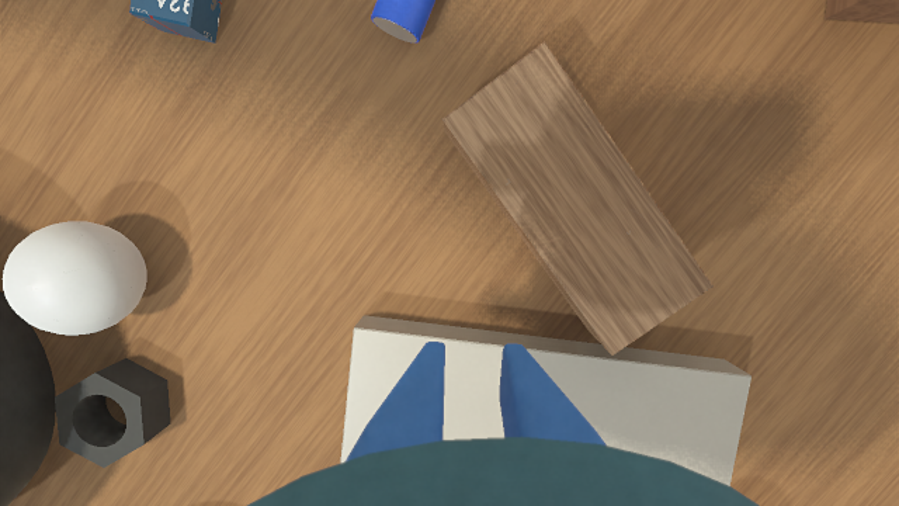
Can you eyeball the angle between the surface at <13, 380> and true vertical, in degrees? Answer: 13
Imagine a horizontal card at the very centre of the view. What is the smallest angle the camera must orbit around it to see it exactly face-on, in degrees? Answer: 7
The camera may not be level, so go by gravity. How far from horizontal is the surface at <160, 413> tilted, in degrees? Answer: 90
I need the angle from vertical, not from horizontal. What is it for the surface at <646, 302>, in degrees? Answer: 90
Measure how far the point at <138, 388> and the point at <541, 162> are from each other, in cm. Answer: 16.9
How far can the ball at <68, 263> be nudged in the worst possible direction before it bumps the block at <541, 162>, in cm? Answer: 11.9
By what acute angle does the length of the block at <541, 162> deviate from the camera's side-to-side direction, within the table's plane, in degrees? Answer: 54
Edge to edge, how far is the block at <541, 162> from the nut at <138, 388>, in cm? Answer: 14.8
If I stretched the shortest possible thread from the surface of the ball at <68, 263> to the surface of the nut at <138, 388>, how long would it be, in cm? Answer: 1.6
